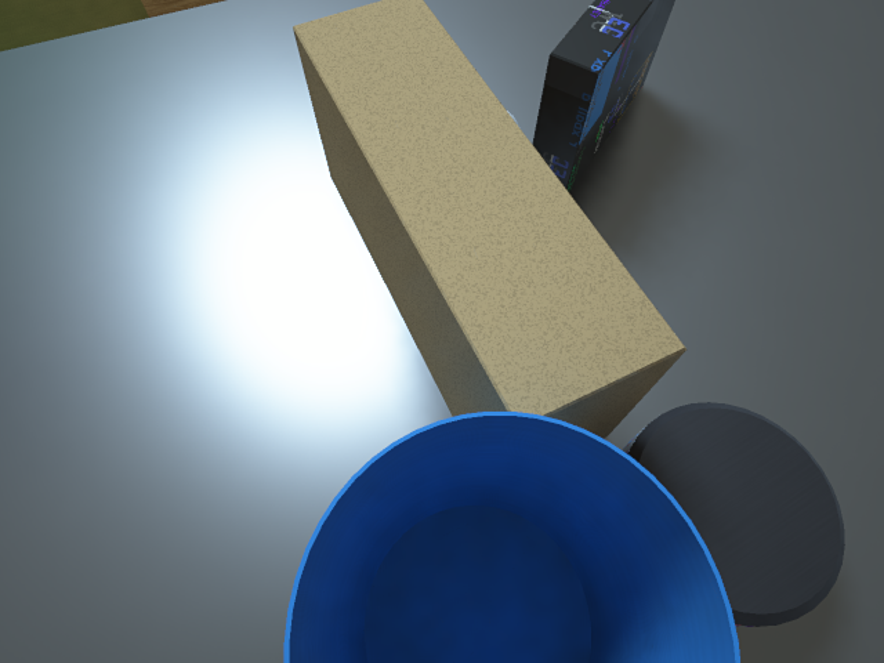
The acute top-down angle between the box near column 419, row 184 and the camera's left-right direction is 64°.
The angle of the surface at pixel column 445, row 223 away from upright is 90°.
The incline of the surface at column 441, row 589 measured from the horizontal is 0°.
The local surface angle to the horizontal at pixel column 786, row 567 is 0°.
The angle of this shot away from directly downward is 27°.
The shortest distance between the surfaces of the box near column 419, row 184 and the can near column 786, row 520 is 0.3 in.
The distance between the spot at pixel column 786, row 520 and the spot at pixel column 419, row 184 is 7.4 in.
